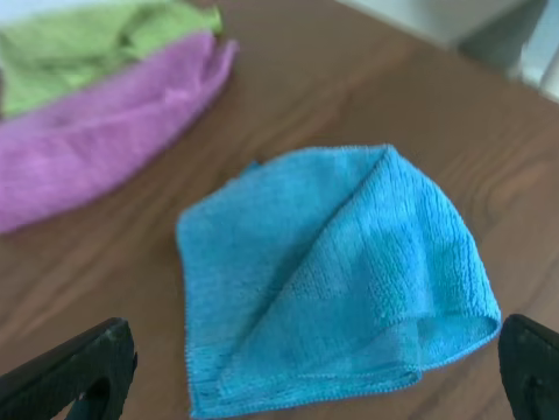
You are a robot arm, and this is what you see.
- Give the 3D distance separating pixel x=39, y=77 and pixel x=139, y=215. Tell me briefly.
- Roughly 0.207 m in a straight line.
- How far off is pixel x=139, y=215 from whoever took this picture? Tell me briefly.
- About 0.320 m from the camera.
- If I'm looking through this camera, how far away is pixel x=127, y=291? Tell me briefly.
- Its depth is about 0.281 m.
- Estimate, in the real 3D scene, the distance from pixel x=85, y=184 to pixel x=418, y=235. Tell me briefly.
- Straight line: 0.269 m.
